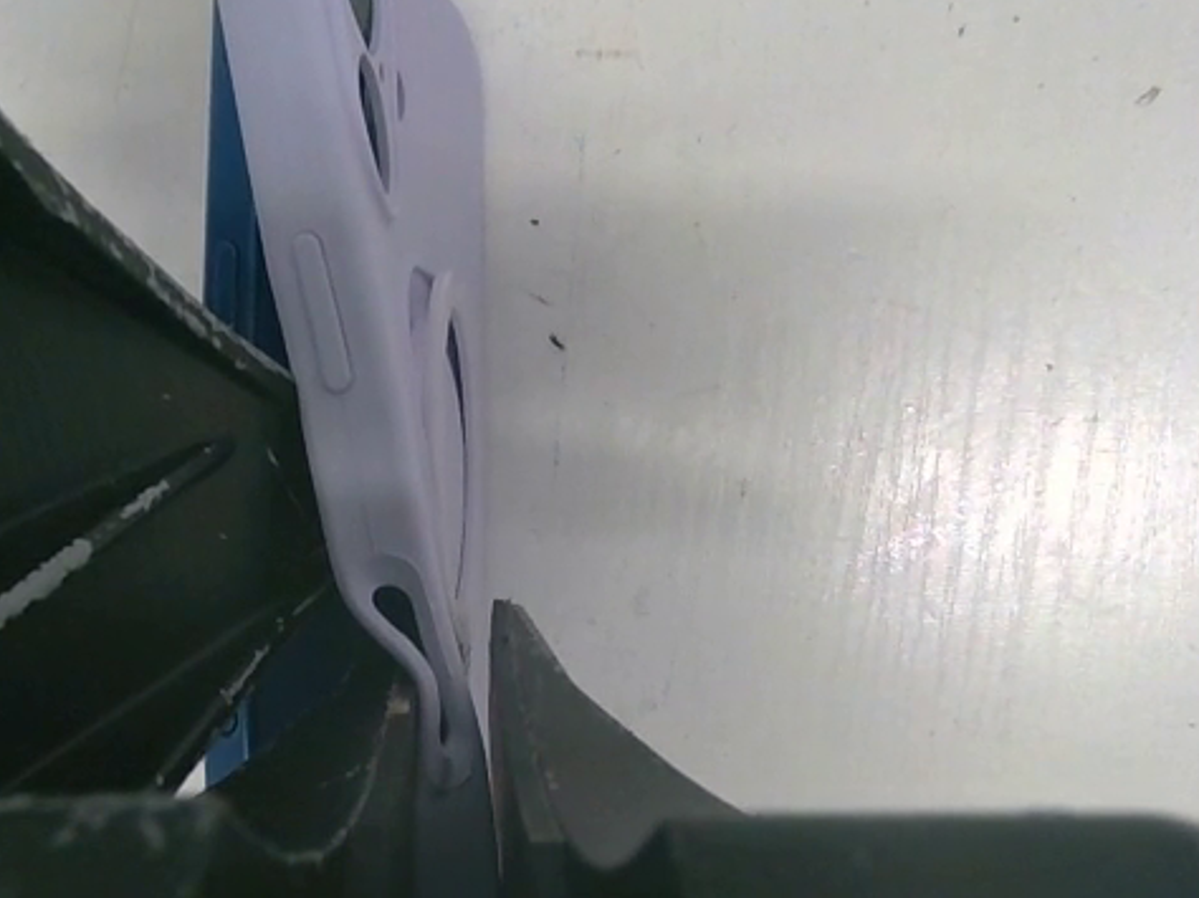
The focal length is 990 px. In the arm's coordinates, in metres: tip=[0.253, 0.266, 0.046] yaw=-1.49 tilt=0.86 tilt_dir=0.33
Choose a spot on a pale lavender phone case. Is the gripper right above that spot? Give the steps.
Pale lavender phone case: at (408, 180)
Where the gripper would land: (515, 596)
Offset right in the image ≈ -0.008 m
Offset up in the image ≈ 0.067 m
Image right, in the arm's axes = (cos(yaw), sin(yaw)) = (cos(-1.49), sin(-1.49)) = (0.081, -0.997)
Image up, in the arm's axes = (-sin(yaw), cos(yaw)) = (0.997, 0.081)
Move = offset right × image right + offset up × image up = -0.008 × (0.081, -0.997) + 0.067 × (0.997, 0.081) = (0.066, 0.013) m
Target = tip + move = (0.253, 0.266) + (0.066, 0.013) = (0.319, 0.279) m
Distance to move = √(0.066² + 0.013²) = 0.067 m
Lined up (within 0.02 m)? 0.067 ≥ 0.02, so no
